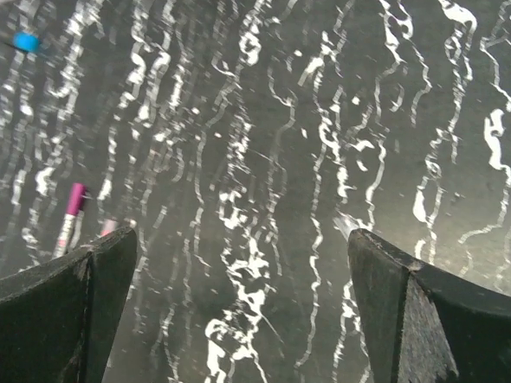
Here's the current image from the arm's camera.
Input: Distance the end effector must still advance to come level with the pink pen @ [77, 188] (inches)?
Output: 9.3 in
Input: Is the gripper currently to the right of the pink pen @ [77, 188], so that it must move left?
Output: yes
